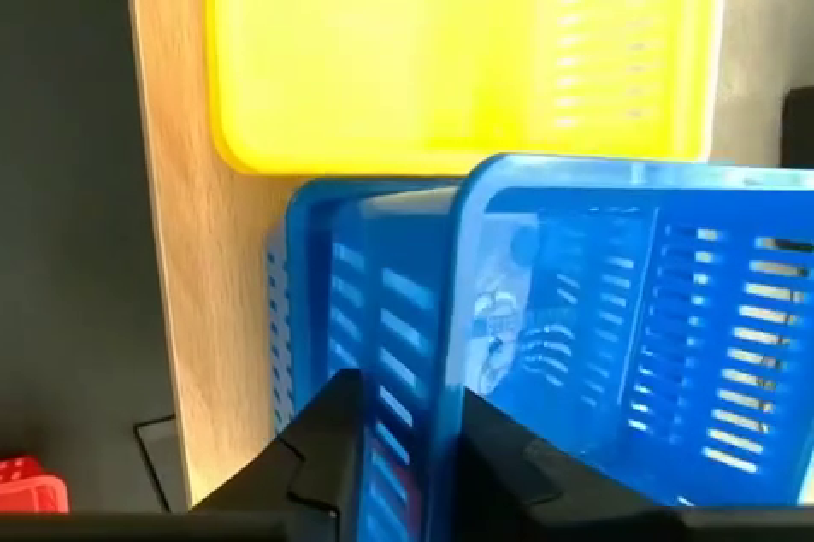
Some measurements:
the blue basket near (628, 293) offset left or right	right: 8 centimeters
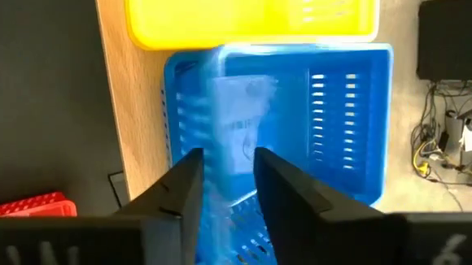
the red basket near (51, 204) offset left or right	left: 16 centimeters
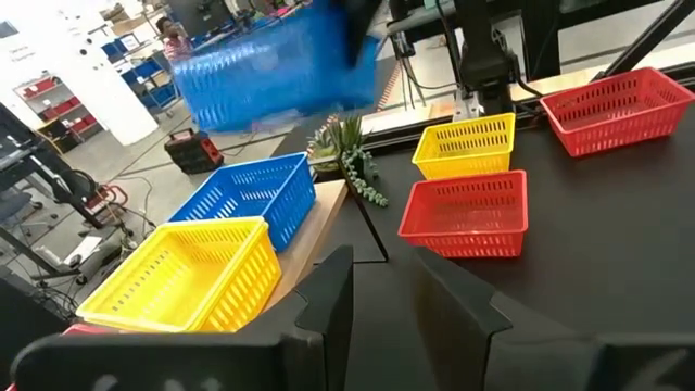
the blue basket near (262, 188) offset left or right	left: 12 centimeters
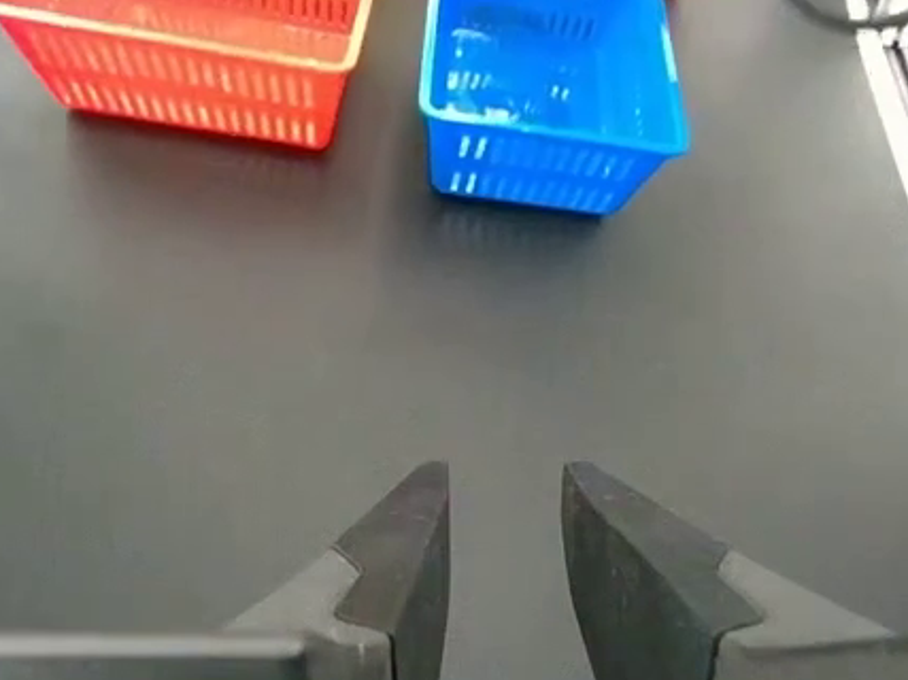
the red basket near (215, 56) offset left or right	left: 11 centimeters
